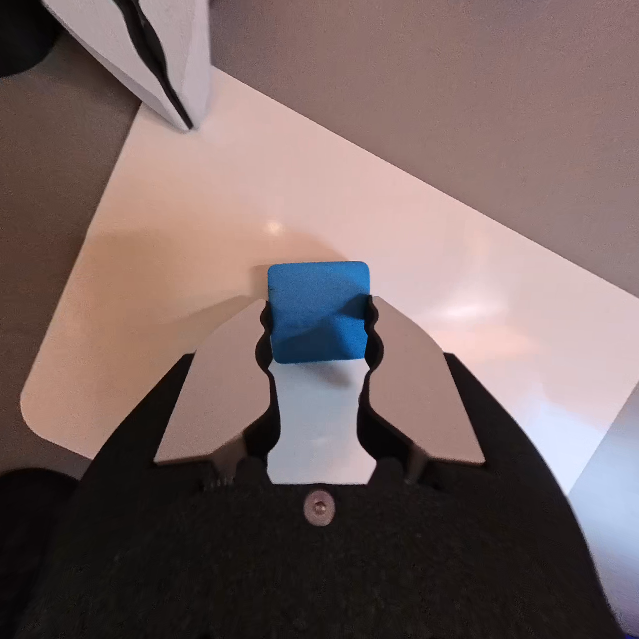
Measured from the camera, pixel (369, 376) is 8.3 cm away.
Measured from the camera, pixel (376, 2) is 14.1 cm away.
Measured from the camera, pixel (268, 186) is 14.9 cm away.
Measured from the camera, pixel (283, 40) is 14.2 cm away.
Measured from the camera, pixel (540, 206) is 15.2 cm away.
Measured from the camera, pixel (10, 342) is 15.6 cm away.
